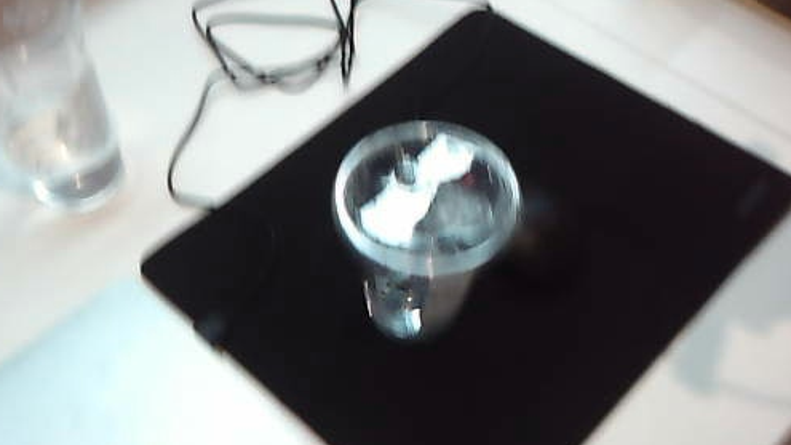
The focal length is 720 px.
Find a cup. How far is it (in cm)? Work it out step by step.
Position in the image: (427, 216)
Edge pixels: (354, 251), (520, 190)
Apparent size = √((520 - 354)² + (251 - 190)²) = 177 px
Physical size ≈ 9.2 cm
Depth = focal length × physical size / apparent size = 720 × 9.2 / 177 = 37.4 cm
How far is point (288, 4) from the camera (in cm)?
61.0
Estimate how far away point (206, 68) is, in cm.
57.5
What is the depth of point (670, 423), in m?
0.421
